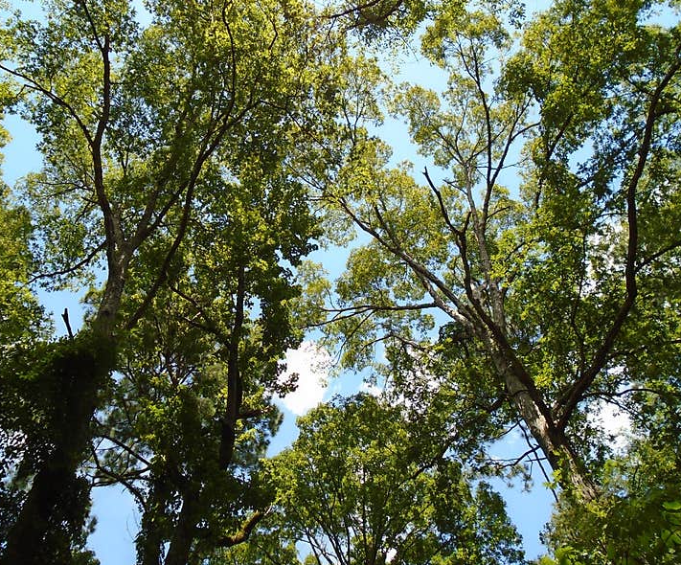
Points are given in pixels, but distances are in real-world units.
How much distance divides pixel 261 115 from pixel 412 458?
401 inches

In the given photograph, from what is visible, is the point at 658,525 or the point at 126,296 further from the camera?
the point at 126,296

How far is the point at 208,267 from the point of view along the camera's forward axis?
1284cm

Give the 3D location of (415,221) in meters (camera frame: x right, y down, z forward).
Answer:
(2.30, -1.89, 15.22)

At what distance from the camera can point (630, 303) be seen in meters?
8.09

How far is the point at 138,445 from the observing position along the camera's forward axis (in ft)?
43.5

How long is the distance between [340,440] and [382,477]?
1.66 meters

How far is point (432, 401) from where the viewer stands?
1372 centimetres

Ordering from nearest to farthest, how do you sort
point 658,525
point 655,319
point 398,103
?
point 658,525, point 655,319, point 398,103

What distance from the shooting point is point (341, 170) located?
45.0 ft

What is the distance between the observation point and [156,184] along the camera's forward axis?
1276 cm

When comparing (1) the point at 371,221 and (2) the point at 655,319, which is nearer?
(2) the point at 655,319

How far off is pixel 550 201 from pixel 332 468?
8.63m

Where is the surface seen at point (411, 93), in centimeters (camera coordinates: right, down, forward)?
(226, -610, 1582)

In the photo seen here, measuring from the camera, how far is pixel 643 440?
12142 mm

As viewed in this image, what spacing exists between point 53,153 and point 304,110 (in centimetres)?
722

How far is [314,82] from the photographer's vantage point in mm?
13447

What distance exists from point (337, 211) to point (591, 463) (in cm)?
980

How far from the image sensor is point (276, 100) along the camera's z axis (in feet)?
43.0

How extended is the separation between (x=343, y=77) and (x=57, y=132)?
7.93 meters

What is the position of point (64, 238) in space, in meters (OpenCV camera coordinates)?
(-7.73, -1.22, 13.12)

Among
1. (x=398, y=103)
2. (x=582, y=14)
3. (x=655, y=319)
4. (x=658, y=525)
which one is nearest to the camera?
(x=658, y=525)

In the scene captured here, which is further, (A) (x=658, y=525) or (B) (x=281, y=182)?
(B) (x=281, y=182)
